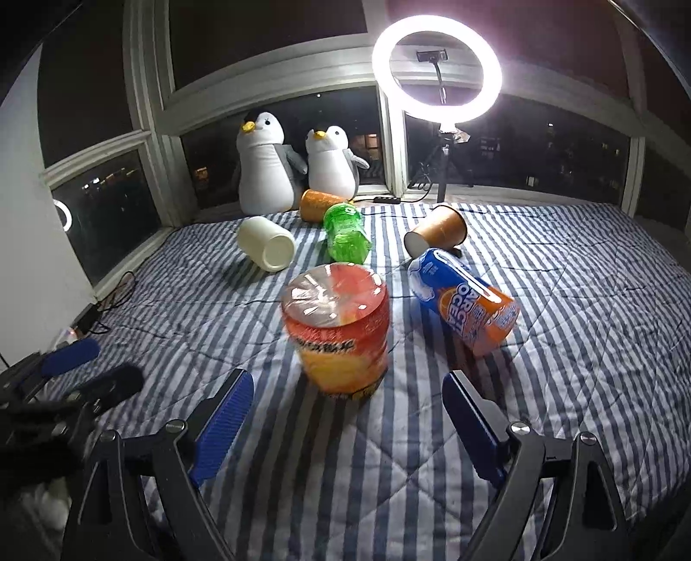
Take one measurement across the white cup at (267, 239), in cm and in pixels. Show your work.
Actual span ≈ 7.1 cm
Edge pixels: (254, 262), (276, 224)
Span in the image = √((276 - 254)² + (262 - 224)²) = 44 px
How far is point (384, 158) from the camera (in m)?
0.66
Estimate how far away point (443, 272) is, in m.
0.27
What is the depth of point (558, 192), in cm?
61.0
